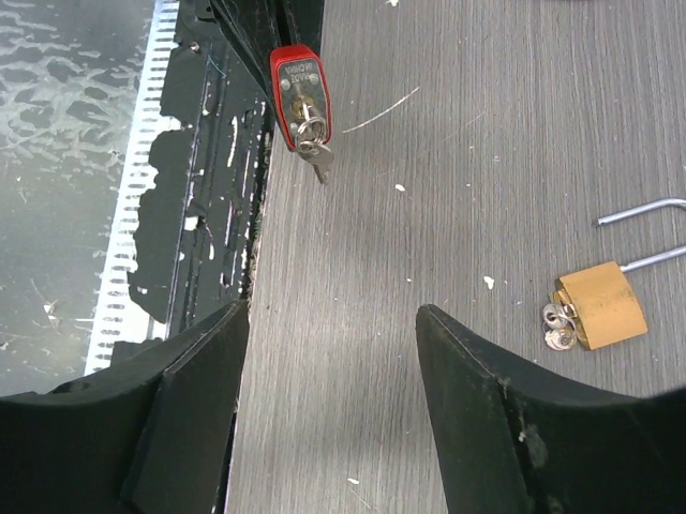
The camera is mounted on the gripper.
The axial distance from the jaws to the lock near (596, 297) is 9.5 cm.
Along the tool axis, the key near (317, 154) sits beyond the tool tip by 5.3 cm.
With the gripper as reference, the red padlock near (298, 79) sits to the left.
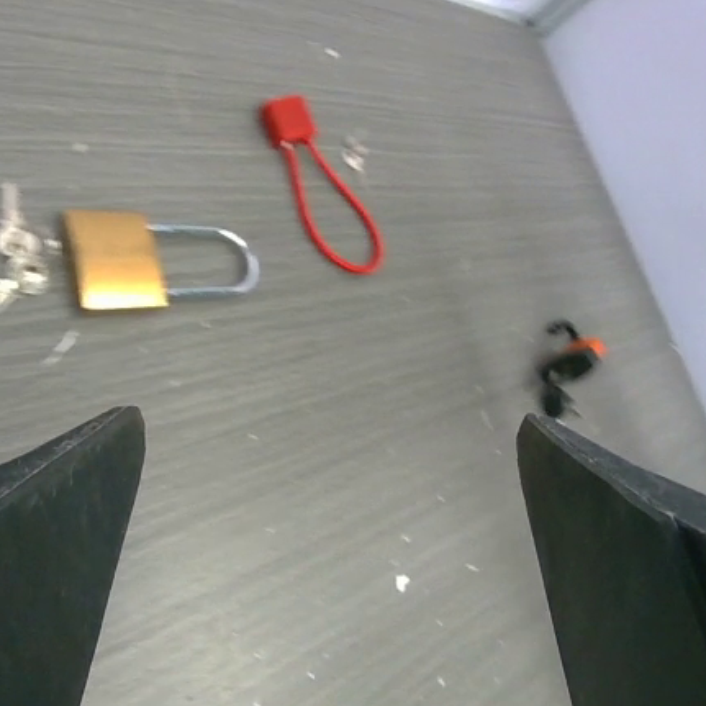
The axial distance from the jaws to the padlock near (113, 249) is 17.3 cm.
With the gripper as reference, the padlock near (113, 249) sits to the left.
